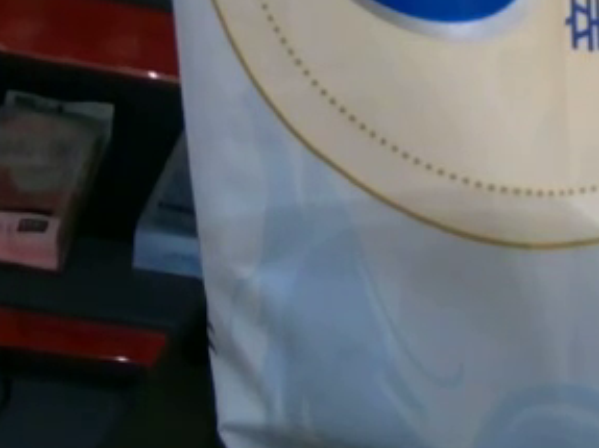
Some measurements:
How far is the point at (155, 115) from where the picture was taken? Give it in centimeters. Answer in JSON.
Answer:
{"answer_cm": 85.4}
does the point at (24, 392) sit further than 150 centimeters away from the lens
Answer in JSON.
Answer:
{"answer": false}
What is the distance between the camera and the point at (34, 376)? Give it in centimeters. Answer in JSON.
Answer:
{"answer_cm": 112.4}
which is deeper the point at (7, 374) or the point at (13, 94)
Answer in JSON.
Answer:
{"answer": "point at (7, 374)"}
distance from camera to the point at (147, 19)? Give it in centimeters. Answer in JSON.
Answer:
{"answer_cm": 37.0}
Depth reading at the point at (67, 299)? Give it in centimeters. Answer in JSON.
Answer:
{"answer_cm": 73.8}
